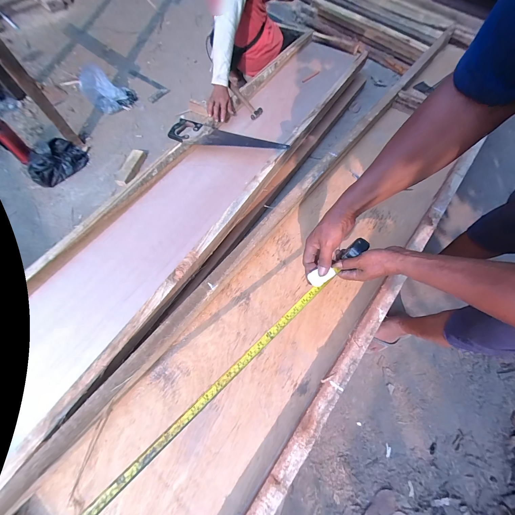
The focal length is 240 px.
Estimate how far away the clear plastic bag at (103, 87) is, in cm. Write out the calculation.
Opposite edges: (80, 72), (132, 107)
Actual size ≈ 36.3 cm
Size in pixels = √((132 - 80)² + (107 - 72)²) = 63 px
Distance = focal length · actual size / size in pixels = 240 · 36.3 / 63 = 138.3 cm
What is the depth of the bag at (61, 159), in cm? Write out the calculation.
Opposite edges: (32, 180), (82, 149)
Actual size ≈ 29.4 cm
Size in pixels = √((82 - 32)² + (180 - 149)²) = 59 px
Distance = focal length · actual size / size in pixels = 240 · 29.4 / 59 = 119.6 cm
